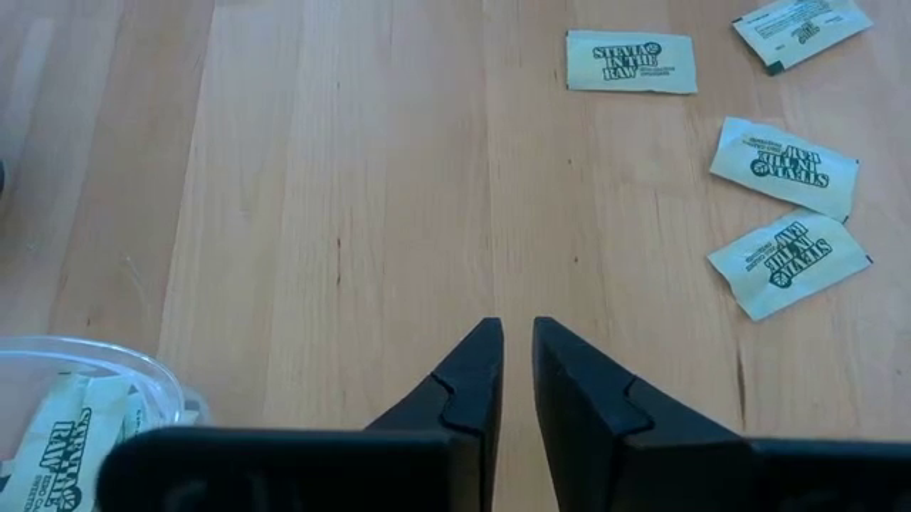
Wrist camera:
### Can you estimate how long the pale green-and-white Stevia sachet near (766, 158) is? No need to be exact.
0.06 metres.

